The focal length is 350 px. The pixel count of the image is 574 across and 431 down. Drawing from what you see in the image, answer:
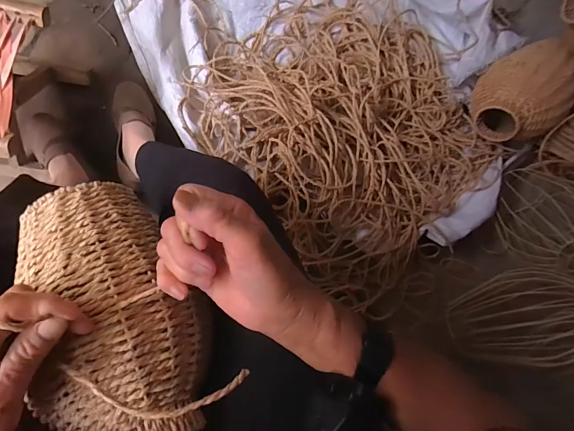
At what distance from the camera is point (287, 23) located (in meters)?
0.841

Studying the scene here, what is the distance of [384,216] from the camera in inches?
29.53

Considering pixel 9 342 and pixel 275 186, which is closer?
pixel 9 342

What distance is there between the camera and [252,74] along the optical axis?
2.678ft

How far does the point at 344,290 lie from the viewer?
2.598 feet

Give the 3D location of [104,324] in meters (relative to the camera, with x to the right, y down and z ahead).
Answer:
(-0.139, 0.083, 0.250)

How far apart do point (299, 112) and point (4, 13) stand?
53.7 centimetres

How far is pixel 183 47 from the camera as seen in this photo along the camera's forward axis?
78.0 centimetres

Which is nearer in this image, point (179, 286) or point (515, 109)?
point (179, 286)

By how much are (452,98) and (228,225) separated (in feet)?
2.653

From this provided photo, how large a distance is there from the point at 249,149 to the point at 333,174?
0.578 feet

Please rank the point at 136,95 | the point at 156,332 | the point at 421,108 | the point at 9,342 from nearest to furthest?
the point at 9,342 < the point at 156,332 < the point at 136,95 < the point at 421,108

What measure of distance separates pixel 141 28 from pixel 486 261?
1024mm

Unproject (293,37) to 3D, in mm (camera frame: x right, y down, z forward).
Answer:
(13, -429, 837)

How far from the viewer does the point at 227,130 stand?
713mm

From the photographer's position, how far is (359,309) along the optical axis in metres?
0.791

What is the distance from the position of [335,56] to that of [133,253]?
70.2 cm

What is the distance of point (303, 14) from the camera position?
2.765 ft

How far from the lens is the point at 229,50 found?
0.809 m

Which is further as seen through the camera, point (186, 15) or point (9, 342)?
point (186, 15)

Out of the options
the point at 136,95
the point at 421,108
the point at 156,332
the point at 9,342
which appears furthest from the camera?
the point at 421,108

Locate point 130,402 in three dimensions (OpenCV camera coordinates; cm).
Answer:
(-12.0, 14.3, 25.4)

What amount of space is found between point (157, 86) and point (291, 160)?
35.6 cm
